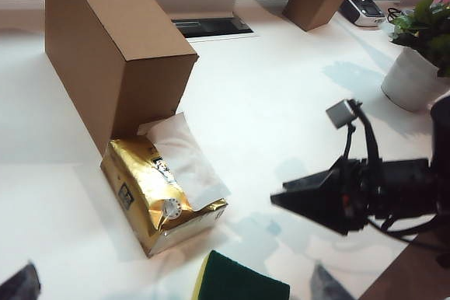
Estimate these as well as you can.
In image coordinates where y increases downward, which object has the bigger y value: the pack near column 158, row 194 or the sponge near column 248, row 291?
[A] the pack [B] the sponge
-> B
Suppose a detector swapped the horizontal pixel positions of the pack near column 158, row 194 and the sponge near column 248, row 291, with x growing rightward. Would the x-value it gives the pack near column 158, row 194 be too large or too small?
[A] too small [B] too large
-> B
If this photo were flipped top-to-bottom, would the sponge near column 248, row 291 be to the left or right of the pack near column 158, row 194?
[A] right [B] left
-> A
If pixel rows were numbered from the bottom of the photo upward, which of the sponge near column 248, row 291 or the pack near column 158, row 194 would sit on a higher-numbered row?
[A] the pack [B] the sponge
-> A
